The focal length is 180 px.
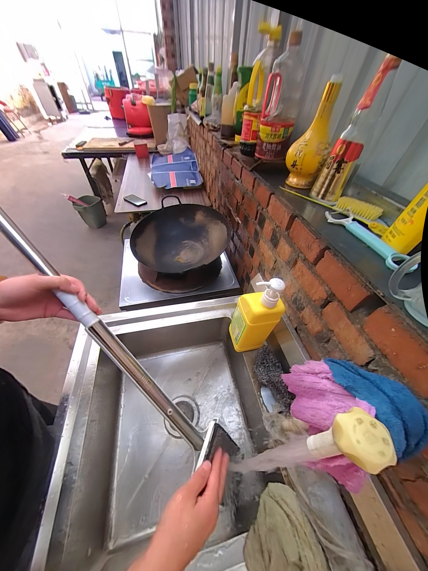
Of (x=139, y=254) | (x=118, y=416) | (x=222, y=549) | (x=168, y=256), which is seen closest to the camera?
(x=222, y=549)

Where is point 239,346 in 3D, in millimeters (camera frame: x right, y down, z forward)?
(75, 178, 535)

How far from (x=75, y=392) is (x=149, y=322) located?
0.245 m

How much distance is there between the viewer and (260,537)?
0.327 m

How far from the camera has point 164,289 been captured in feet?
2.628

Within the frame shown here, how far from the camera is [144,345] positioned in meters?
0.665

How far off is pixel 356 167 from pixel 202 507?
671 millimetres

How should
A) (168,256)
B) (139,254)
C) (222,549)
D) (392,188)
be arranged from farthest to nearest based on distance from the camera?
(168,256) → (139,254) → (392,188) → (222,549)

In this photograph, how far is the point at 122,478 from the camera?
1.665 ft

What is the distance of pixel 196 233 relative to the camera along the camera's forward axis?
964 mm

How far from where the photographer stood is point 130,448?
552mm

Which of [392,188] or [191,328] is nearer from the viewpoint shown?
[392,188]

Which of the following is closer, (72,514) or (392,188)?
(72,514)

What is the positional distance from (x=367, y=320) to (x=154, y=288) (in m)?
0.731

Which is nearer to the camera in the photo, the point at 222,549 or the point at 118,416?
the point at 222,549

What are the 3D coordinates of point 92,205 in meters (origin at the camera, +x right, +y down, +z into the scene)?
(-1.352, -0.895, 2.054)

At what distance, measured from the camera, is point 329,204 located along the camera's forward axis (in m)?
0.458

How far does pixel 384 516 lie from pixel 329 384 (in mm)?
229

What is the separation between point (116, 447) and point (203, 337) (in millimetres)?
413

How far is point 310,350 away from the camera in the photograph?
1.442ft

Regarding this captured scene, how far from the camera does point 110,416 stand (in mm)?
567

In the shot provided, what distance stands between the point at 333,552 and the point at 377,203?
63.7 centimetres

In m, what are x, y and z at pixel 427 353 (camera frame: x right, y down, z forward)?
(0.265, 0.084, 0.228)
